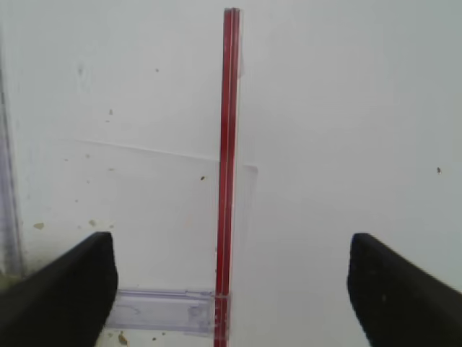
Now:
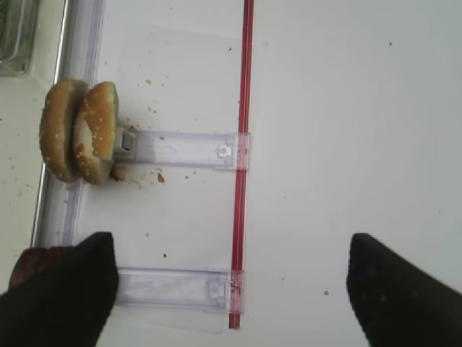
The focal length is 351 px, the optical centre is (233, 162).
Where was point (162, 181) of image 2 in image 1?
[125, 342]
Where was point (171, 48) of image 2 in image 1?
[118, 175]
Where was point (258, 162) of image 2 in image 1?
[241, 322]
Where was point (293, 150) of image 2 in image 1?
[286, 309]
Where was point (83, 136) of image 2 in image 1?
out of view
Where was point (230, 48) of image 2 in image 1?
[203, 177]
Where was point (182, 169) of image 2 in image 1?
[148, 331]
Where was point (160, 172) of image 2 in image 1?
[121, 334]
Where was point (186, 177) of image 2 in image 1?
[153, 339]
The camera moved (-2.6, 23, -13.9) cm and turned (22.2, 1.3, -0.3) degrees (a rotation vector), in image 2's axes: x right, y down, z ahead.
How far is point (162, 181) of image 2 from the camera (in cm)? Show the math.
Match in image 1: (125, 342)
Lens distortion: small
Corrected for the turn = (125, 342) rotated by (-22.2, -1.3, 0.3) degrees = (73, 573)
Disparity in y = 573 − 181 = 392 px
Pixels from centre = 573 − 162 = 411 px
Depth = (focal length × move down − pixels from centre × move ahead) ÷ disparity = (351 × 23 − 411 × (-13.9)) ÷ 392 = (8073 − (-5712.9)) ÷ 392 = 13785.9 ÷ 392 = 35.2 cm
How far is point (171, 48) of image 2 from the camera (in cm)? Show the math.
Match in image 1: (118, 175)
Lens distortion: small
Corrected for the turn = (118, 175) rotated by (-22.2, -1.3, 0.3) degrees = (97, 321)
Disparity in y = 321 − 48 = 273 px
Pixels from centre = 321 − 162 = 159 px
Depth = (focal length × move down − pixels from centre × move ahead) ÷ disparity = (351 × 23 − 159 × (-13.9)) ÷ 273 = (8073 − (-2210.1)) ÷ 273 = 10283.1 ÷ 273 = 37.7 cm
